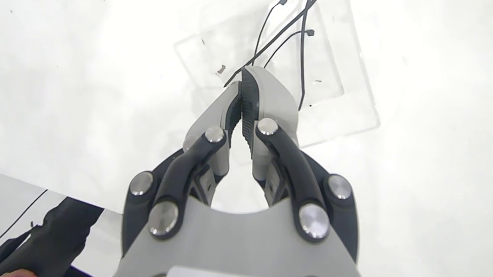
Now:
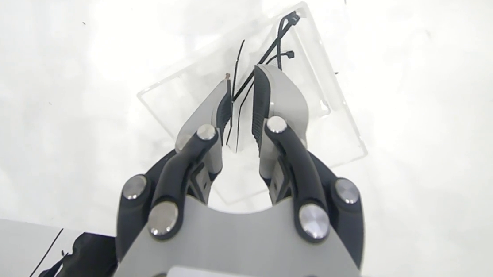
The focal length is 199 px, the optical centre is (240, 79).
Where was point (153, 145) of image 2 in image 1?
[146, 120]
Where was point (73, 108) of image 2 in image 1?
[78, 74]
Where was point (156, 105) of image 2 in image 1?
[155, 84]
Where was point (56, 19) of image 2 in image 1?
out of view
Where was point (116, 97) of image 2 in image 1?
[119, 70]
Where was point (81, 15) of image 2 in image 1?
out of view
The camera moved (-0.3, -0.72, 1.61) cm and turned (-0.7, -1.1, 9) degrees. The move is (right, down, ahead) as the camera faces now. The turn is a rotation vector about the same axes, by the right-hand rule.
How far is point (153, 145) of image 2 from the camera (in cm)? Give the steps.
Same point in image 1: (146, 120)
Lens distortion: small
Corrected for the turn = (146, 120) rotated by (0.7, 1.1, -9) degrees = (158, 131)
Shift in y = 131 − 145 = -14 px
Pixels from centre = 131 − 79 = 52 px
Depth = (focal length × move down − pixels from centre × move ahead) ÷ shift = (199 × (-0.72) − 52 × 1.61) ÷ (-14) = (-143.28 − 83.72) ÷ (-14) = -227 ÷ (-14) = 16.2 cm
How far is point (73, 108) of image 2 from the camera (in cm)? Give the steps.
Same point in image 1: (78, 74)
Lens distortion: small
Corrected for the turn = (78, 74) rotated by (0.7, 1.1, -9) degrees = (85, 96)
Shift in x = 85 − 73 = 12 px
Pixels from centre = 85 − 240 = -155 px
Depth = (focal length × move right − pixels from centre × move ahead) ÷ shift = (199 × (-0.3) − (-155) × 1.61) ÷ 12 = (-59.7 − (-249.55)) ÷ 12 = 189.85 ÷ 12 = 15.8 cm
